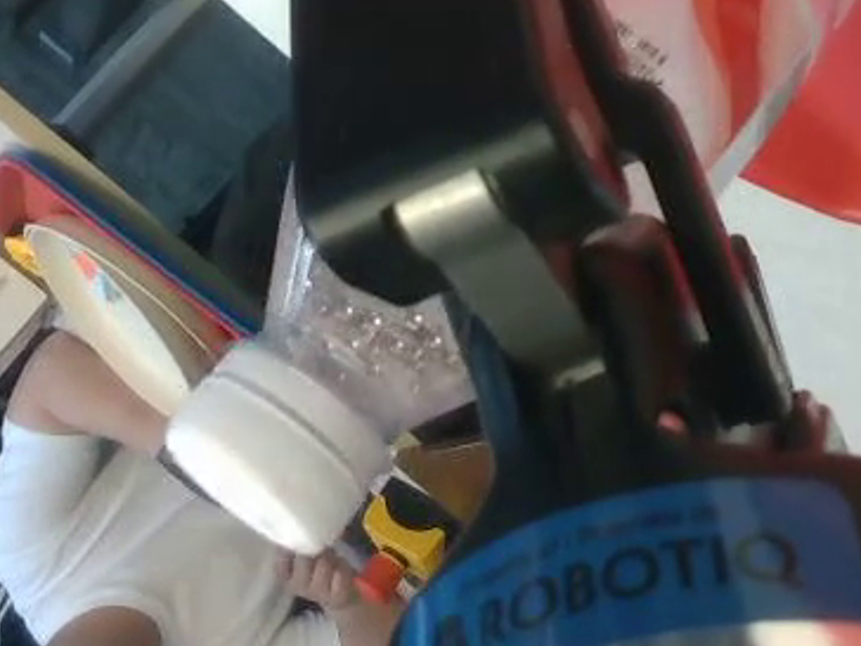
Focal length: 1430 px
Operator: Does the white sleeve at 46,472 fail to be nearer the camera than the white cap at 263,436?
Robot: yes
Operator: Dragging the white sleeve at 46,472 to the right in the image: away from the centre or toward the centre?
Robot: toward the centre
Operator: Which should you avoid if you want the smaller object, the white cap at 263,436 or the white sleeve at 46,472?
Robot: the white sleeve
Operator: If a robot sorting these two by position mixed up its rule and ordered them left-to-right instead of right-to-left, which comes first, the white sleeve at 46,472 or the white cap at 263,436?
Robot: the white sleeve
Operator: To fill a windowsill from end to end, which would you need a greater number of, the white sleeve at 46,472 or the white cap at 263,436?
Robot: the white cap
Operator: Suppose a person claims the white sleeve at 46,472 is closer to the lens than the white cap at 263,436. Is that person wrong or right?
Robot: wrong
